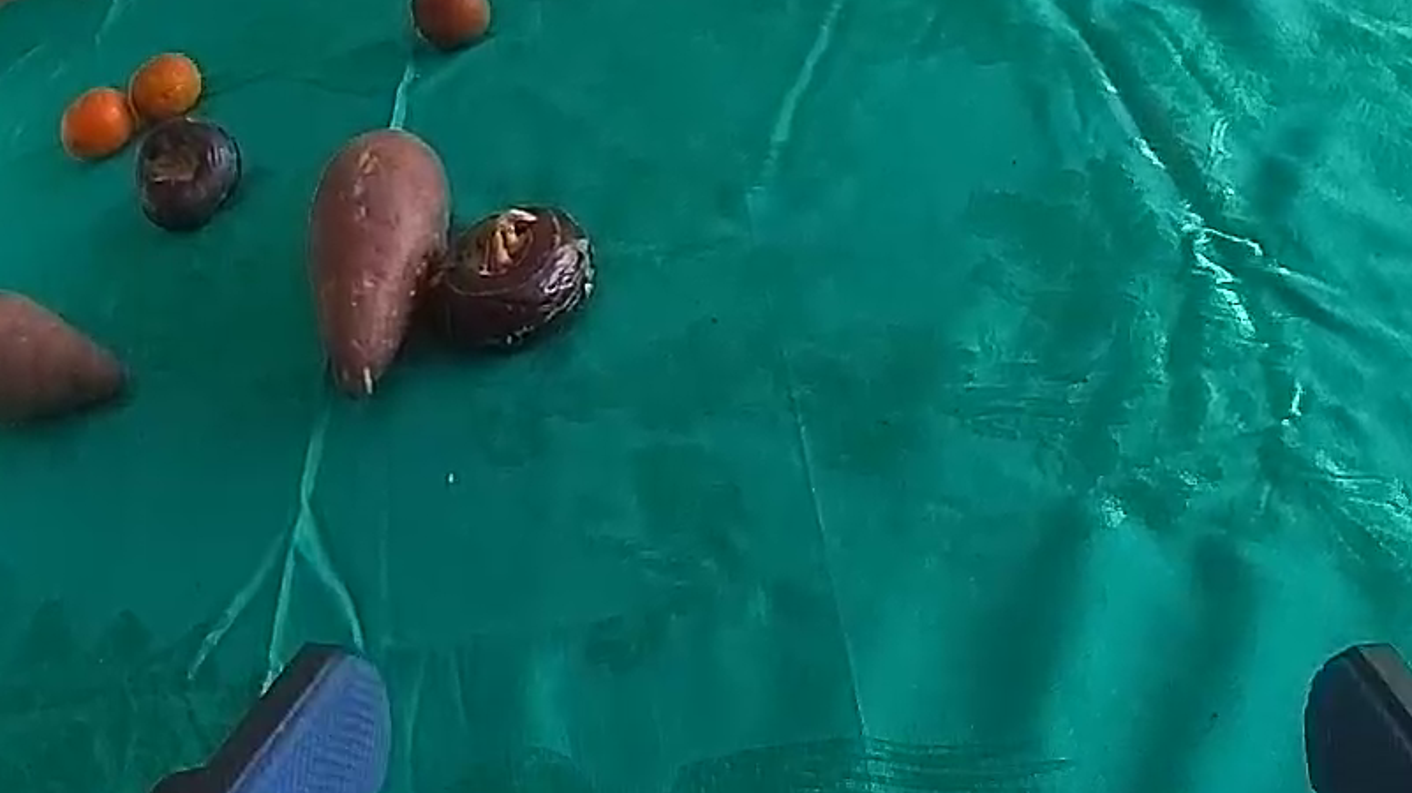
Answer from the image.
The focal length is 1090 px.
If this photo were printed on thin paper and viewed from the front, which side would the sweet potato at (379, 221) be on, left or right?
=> left
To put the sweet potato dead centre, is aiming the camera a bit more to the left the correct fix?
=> yes
